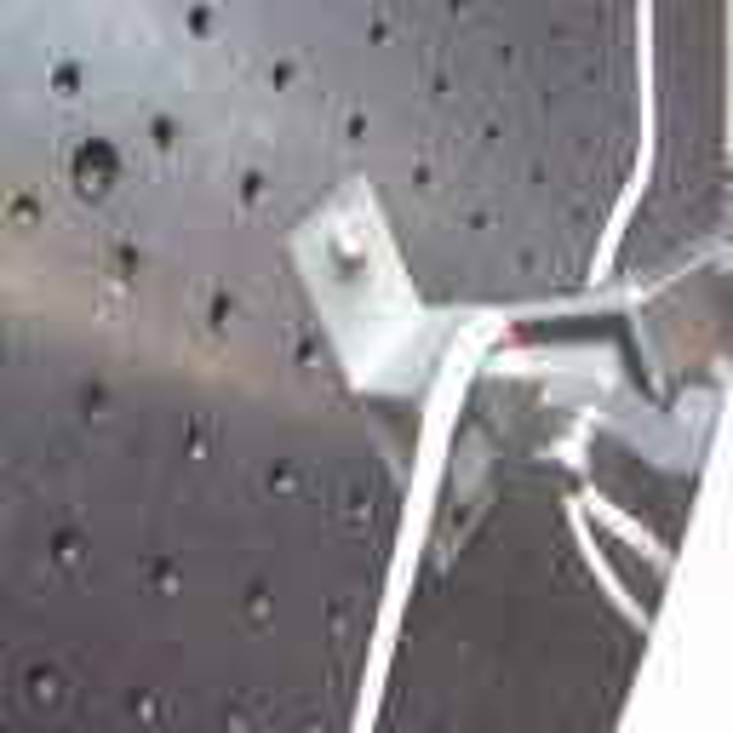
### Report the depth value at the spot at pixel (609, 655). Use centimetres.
23.7cm.

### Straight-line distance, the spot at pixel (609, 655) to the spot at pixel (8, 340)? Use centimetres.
24.0cm.

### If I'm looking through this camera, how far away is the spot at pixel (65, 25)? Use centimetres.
11.4cm.

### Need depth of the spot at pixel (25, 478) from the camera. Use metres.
0.112m.

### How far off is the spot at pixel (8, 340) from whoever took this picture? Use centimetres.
11.0cm.

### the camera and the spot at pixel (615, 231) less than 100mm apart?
No.

